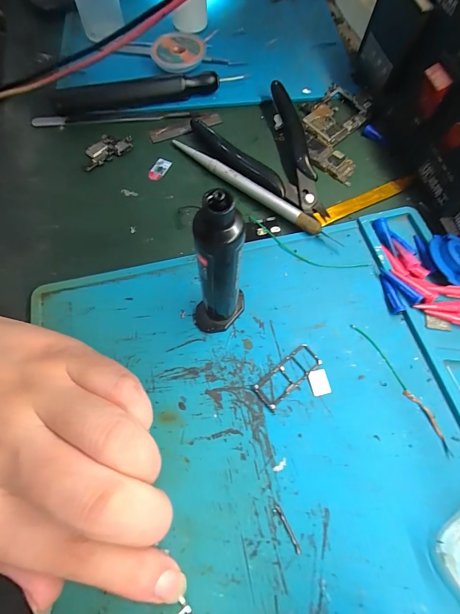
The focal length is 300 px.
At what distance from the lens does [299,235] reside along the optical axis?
0.19 meters

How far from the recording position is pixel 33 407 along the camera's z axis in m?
0.11

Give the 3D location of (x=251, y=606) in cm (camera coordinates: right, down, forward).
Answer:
(0.9, 12.5, 12.4)

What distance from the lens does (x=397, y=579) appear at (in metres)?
0.13

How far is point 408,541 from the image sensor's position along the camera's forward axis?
0.436ft

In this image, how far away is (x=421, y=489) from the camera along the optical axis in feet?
0.46

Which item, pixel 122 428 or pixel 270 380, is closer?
pixel 122 428

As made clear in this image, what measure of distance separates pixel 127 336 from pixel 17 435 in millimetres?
71

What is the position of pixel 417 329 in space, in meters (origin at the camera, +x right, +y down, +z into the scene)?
(0.106, 0.013, 0.168)

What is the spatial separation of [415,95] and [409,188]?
0.06 m

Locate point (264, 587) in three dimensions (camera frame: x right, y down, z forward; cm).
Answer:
(1.5, 11.9, 12.7)

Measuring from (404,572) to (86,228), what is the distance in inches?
9.77

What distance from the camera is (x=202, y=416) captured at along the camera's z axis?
0.498 feet

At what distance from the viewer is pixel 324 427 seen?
15.0 centimetres

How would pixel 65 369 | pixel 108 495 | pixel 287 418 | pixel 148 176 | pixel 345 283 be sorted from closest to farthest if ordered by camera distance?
pixel 108 495 < pixel 65 369 < pixel 287 418 < pixel 345 283 < pixel 148 176

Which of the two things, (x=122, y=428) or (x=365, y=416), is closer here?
(x=122, y=428)

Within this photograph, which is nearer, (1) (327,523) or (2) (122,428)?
(2) (122,428)

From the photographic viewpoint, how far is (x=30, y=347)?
0.13 m

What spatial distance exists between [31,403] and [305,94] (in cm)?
27.8

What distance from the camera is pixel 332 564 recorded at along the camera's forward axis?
13.0 centimetres

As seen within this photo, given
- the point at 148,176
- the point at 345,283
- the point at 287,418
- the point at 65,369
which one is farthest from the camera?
the point at 148,176

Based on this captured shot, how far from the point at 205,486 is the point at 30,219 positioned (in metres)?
0.19

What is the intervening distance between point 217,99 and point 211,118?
21 millimetres
